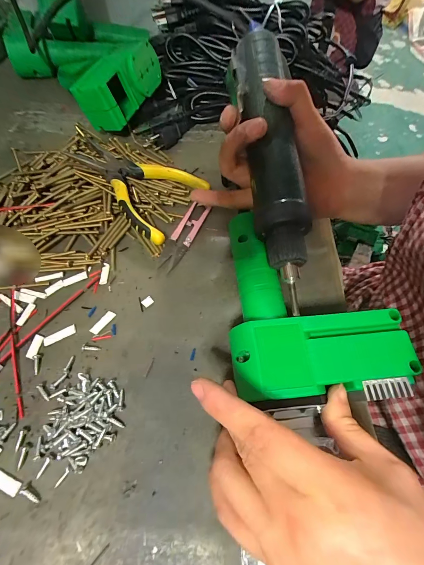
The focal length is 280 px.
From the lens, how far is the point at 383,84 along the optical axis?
1.900m

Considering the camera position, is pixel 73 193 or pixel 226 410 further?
pixel 73 193

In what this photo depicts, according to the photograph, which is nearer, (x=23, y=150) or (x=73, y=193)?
(x=73, y=193)

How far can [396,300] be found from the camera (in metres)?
0.236

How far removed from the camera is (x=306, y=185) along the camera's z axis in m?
0.228

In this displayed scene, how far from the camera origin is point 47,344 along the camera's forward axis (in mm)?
221

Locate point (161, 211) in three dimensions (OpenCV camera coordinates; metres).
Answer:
(-0.054, -0.077, 0.296)

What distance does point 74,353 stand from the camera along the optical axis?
22.0 centimetres

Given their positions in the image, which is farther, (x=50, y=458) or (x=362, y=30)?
(x=362, y=30)

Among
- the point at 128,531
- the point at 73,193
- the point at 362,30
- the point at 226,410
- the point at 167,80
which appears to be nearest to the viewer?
the point at 226,410

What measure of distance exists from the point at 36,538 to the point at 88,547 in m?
0.032

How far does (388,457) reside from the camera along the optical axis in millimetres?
145

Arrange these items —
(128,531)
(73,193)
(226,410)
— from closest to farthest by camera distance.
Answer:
1. (226,410)
2. (128,531)
3. (73,193)

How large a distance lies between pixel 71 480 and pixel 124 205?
0.223m

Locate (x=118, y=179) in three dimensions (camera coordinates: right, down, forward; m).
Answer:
(-0.095, -0.104, 0.278)

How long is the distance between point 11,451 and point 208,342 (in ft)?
0.500

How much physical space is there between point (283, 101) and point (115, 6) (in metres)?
0.450

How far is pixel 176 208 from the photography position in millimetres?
305

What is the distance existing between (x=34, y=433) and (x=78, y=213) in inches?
7.76

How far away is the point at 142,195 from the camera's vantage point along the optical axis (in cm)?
29.9

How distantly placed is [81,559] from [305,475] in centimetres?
14.5

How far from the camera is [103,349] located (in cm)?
22.2

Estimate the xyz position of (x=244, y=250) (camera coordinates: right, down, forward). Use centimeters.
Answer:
(2.6, -2.6, 22.3)
